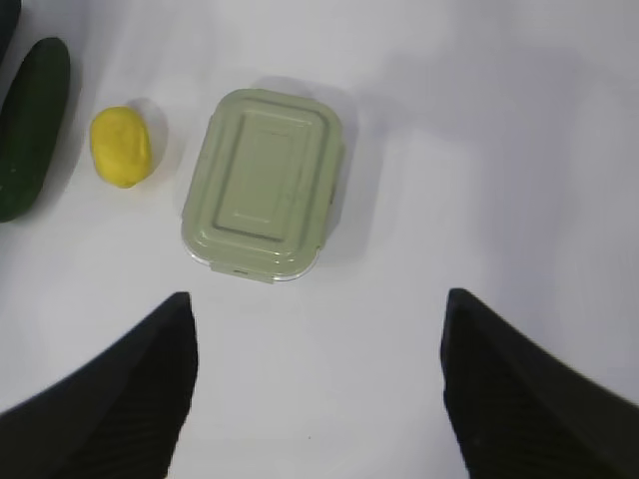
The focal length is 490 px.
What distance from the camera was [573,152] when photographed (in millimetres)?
424

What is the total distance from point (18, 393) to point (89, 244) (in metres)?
0.124

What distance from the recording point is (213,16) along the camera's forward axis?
468mm

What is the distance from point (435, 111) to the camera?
43.7cm

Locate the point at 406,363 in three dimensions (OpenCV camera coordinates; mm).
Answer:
(66, 110, 380)

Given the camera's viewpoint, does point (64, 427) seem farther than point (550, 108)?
No

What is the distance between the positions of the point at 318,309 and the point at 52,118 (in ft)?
0.898

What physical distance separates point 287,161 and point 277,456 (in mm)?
220

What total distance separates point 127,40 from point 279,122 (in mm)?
198

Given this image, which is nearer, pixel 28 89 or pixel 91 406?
pixel 91 406

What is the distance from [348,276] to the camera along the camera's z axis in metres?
0.400

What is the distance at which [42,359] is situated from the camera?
1.271 feet

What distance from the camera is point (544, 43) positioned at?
453 millimetres

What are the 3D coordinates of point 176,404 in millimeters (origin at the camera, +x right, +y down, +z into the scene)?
(-31, 38, 103)

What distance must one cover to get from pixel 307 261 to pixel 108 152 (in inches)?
7.17

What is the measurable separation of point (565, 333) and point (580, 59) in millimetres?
247

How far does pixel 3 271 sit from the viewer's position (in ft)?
1.330

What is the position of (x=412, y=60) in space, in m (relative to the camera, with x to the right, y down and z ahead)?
(0.083, -0.148, 0.451)

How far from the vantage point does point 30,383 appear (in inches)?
15.07

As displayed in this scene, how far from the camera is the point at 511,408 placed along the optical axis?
8.3 centimetres

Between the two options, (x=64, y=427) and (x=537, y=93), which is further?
(x=537, y=93)
